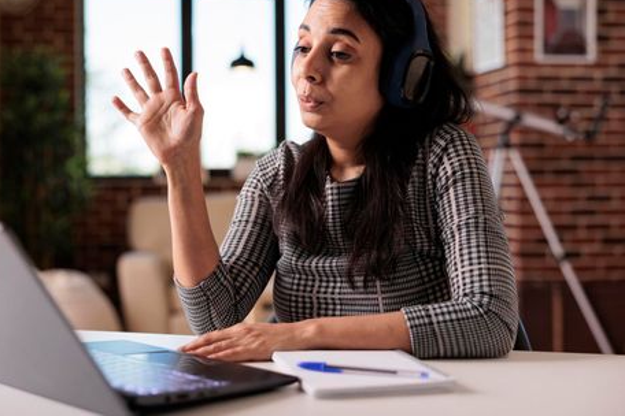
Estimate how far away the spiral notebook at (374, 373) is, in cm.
98.6
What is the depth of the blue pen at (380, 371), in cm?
99.4
